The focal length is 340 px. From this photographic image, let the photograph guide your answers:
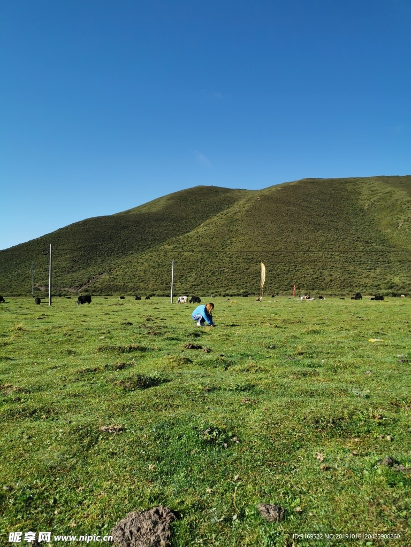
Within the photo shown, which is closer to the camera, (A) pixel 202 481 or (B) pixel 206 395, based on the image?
(A) pixel 202 481

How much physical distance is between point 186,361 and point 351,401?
16.2 ft

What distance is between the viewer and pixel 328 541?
335cm

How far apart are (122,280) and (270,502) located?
68227mm

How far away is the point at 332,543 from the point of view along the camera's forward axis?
3.32m

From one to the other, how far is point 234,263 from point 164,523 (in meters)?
70.0

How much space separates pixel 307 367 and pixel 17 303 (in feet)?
126

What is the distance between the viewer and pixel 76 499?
399 centimetres

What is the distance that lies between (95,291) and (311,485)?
64.8 meters

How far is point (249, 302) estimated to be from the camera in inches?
1505

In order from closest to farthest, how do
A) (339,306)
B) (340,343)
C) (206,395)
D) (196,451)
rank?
(196,451) < (206,395) < (340,343) < (339,306)

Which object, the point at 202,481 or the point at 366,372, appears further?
the point at 366,372

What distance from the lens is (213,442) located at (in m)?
5.20

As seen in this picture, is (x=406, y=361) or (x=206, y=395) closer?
(x=206, y=395)

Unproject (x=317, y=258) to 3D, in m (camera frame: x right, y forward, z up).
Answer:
(24.93, 75.25, 3.39)

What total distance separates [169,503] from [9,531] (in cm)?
166

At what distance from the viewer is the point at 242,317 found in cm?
2305

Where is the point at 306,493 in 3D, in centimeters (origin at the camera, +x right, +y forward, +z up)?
(121, 402, -262)

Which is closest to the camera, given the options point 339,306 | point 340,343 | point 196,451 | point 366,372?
point 196,451

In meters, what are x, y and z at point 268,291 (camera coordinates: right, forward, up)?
(11.09, 59.69, -3.26)

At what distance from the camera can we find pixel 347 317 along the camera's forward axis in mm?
22438

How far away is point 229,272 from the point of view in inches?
2717

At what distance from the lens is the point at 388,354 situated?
1095cm
